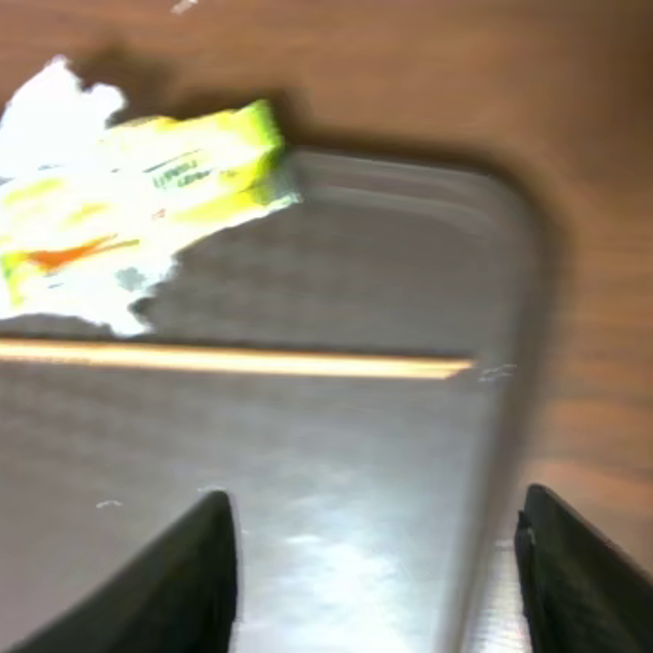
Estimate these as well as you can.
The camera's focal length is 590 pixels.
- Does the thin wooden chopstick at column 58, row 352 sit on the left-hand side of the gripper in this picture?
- yes
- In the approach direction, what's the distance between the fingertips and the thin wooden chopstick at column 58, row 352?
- 181 mm ahead.
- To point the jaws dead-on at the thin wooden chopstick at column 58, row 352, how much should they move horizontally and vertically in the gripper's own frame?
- Move 151 mm left and 60 mm down.
